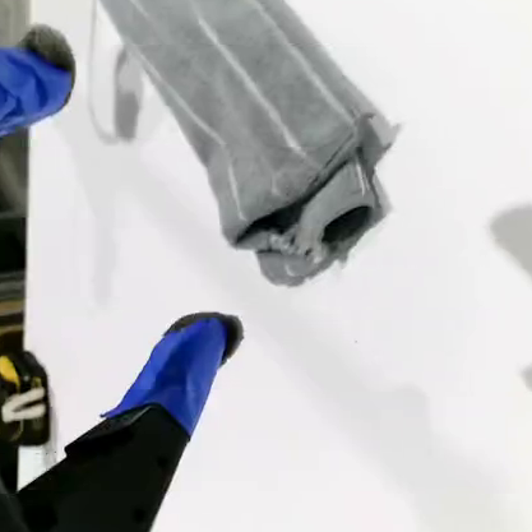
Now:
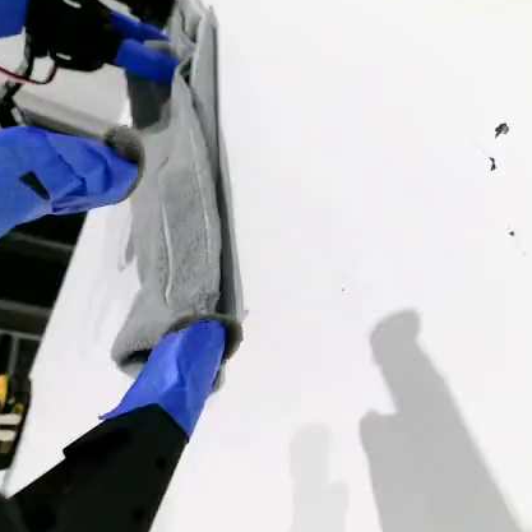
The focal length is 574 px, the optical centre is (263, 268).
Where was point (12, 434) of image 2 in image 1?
[40, 409]
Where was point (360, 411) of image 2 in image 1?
out of view
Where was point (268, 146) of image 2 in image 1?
out of view
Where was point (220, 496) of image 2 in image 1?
[477, 354]
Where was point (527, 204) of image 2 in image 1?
out of view
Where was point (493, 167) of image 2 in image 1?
out of view
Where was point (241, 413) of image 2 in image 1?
[475, 271]
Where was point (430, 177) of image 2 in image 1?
out of view
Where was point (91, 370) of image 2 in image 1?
[146, 311]
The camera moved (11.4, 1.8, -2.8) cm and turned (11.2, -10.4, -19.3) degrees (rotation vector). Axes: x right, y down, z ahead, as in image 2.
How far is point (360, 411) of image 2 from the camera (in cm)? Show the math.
In image 1: out of view, so can't triangulate
Depth ≈ 16.2 cm
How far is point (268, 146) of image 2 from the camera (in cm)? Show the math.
In image 1: out of view, so can't triangulate
Depth ≈ 26.2 cm
